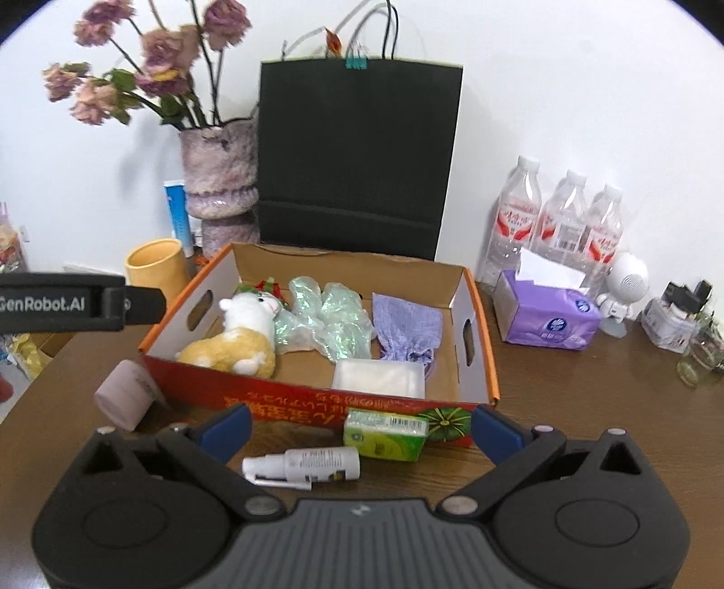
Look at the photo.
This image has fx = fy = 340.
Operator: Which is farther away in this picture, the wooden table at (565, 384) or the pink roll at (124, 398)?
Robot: The wooden table, it's more distant.
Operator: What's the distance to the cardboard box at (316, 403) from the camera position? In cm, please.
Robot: Looks like 27.0 centimetres.
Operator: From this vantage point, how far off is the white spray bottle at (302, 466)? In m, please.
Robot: 0.248 metres.
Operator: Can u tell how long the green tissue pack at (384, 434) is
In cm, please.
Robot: close to 6.6 centimetres
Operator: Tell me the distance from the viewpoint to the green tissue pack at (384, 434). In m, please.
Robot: Maybe 0.255 metres.
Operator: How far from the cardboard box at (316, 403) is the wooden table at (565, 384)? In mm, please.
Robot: Best guess: 305 millimetres.
